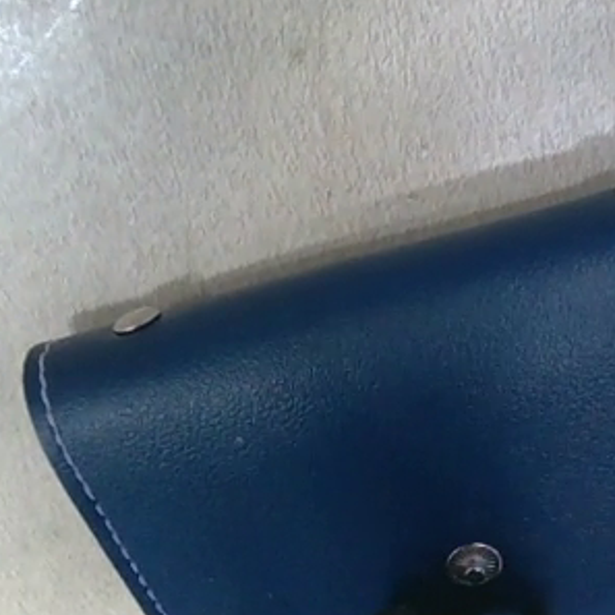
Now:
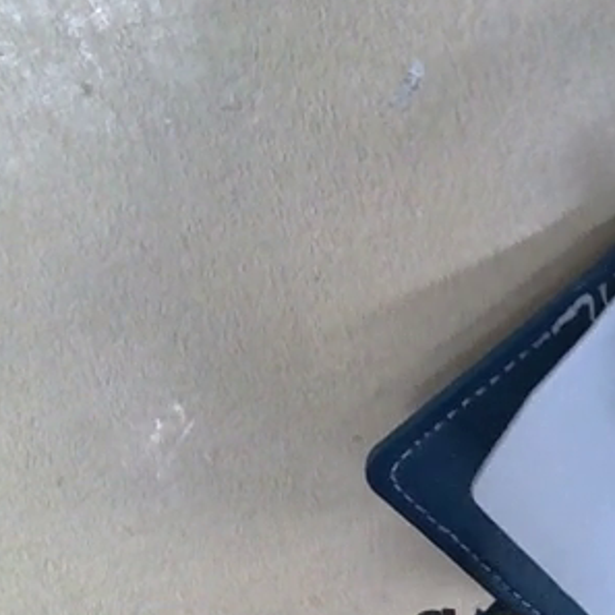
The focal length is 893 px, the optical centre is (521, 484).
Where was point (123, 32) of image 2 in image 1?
out of view
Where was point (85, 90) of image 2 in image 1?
out of view
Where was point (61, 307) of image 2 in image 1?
out of view
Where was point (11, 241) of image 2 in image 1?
out of view
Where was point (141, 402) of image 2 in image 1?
out of view
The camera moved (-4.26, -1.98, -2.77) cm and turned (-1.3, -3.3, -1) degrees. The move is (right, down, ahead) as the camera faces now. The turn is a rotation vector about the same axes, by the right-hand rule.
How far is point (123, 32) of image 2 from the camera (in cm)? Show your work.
In image 1: out of view, so can't triangulate
Depth by eye ≈ 12.1 cm
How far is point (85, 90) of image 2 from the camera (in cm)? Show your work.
In image 1: out of view, so can't triangulate
Depth by eye ≈ 12.5 cm
